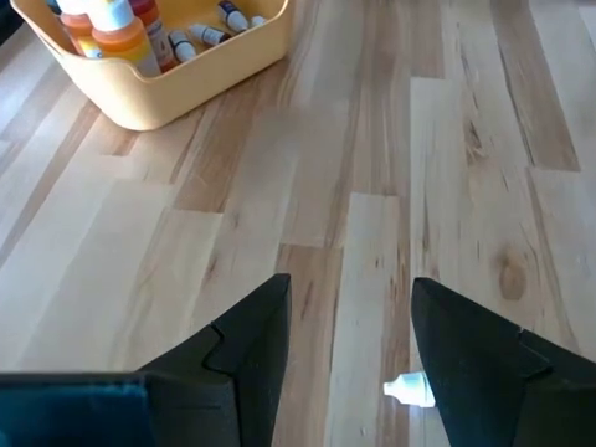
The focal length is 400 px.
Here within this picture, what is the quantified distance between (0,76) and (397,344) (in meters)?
0.429

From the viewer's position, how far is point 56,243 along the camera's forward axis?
28.4 cm

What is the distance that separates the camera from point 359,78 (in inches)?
14.69

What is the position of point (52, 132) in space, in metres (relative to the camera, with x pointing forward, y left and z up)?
(0.348, 0.205, 0.076)

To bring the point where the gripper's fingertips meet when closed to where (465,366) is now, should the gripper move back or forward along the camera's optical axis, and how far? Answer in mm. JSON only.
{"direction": "back", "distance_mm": 35}

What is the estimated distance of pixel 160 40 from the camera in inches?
13.28

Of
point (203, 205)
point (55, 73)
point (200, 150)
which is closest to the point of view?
point (203, 205)

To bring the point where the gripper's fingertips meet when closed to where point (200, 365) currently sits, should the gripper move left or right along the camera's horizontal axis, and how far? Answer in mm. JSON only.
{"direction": "left", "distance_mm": 32}

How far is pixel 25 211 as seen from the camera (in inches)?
11.85

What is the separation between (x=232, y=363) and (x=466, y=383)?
44mm

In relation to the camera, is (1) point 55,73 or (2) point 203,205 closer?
(2) point 203,205

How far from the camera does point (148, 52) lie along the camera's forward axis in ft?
0.992

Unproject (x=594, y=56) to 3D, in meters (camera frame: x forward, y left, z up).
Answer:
(0.381, -0.296, 0.167)

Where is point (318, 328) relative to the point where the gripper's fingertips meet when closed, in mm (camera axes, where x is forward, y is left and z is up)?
(131, 4, -43)

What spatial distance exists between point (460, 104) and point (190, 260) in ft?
0.859

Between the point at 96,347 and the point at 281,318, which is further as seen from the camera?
the point at 96,347

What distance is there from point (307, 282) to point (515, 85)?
0.908ft

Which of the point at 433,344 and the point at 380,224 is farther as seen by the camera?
the point at 380,224

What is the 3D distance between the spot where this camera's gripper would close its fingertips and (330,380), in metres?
0.132

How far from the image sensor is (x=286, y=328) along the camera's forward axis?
95 millimetres

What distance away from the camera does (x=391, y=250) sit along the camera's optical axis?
26.8 cm

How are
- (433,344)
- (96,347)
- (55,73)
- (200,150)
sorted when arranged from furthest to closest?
1. (55,73)
2. (200,150)
3. (96,347)
4. (433,344)

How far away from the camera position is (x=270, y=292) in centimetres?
9.3

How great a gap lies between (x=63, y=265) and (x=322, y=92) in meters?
0.247

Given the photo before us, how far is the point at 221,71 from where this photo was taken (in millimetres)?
342

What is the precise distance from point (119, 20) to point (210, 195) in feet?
0.428

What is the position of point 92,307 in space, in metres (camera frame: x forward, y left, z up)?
(0.255, 0.127, -0.052)
